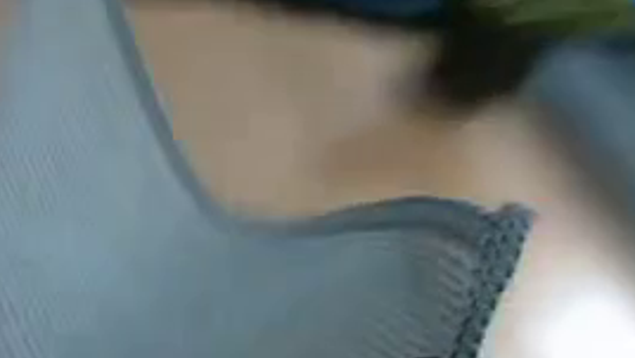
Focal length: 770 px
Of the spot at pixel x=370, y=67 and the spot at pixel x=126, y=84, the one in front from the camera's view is the spot at pixel x=126, y=84.
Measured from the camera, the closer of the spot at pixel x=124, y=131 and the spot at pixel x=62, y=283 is the spot at pixel x=62, y=283.
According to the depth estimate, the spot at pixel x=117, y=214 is 14.1 in from the camera.
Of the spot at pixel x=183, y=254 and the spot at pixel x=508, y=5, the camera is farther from the spot at pixel x=508, y=5.
